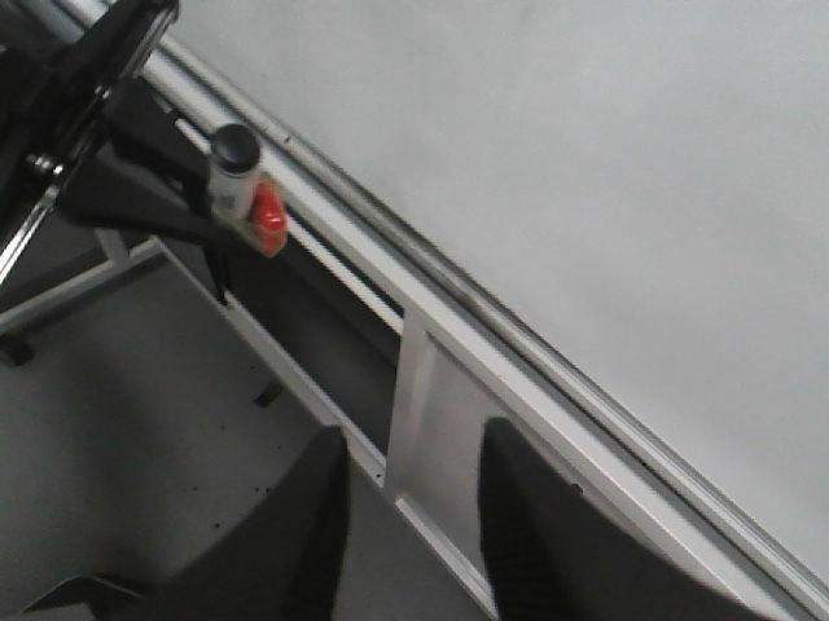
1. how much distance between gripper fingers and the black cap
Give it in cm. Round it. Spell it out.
fourteen centimetres
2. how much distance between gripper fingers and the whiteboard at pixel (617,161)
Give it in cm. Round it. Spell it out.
fifteen centimetres
